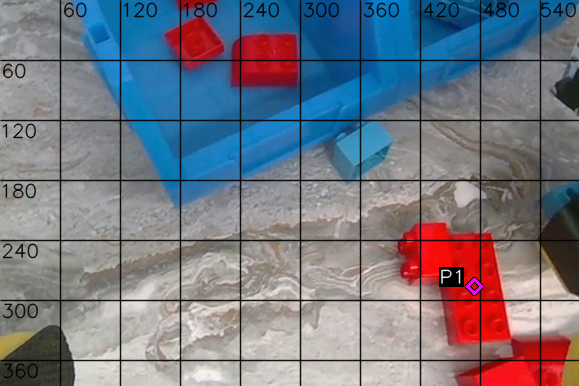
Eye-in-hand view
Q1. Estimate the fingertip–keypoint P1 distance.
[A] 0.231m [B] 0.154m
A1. A

